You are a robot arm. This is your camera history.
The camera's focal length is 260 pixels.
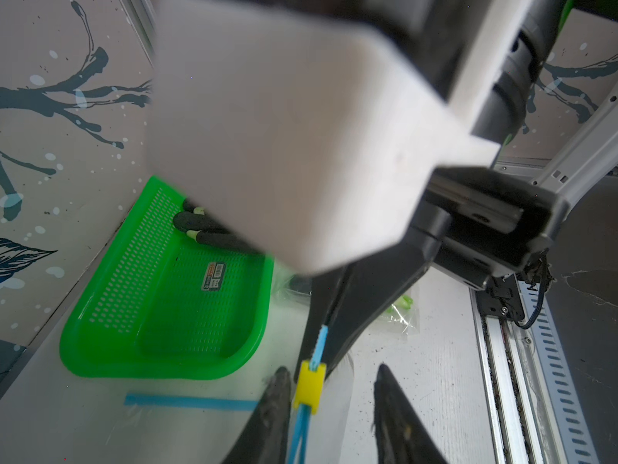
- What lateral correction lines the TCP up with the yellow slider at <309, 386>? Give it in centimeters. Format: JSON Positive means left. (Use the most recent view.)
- {"left_cm": 0.7}
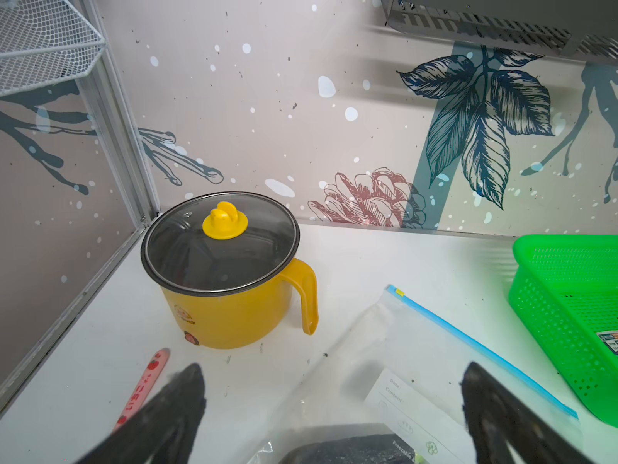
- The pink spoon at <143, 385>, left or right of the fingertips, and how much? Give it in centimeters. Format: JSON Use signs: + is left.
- {"left_cm": 20.3}
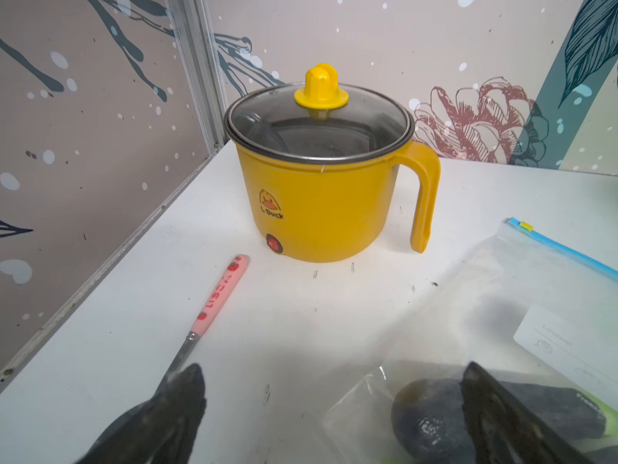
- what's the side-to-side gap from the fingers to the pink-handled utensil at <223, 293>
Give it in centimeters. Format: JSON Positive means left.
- {"left_cm": 9.8}
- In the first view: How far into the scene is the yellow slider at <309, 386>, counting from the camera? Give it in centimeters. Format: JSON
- {"estimate_cm": 8.9}
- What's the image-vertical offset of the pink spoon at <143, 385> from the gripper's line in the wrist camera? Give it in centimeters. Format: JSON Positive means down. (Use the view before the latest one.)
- {"down_cm": 18.2}
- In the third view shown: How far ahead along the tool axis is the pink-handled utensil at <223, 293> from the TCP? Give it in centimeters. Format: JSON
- {"estimate_cm": 12.3}
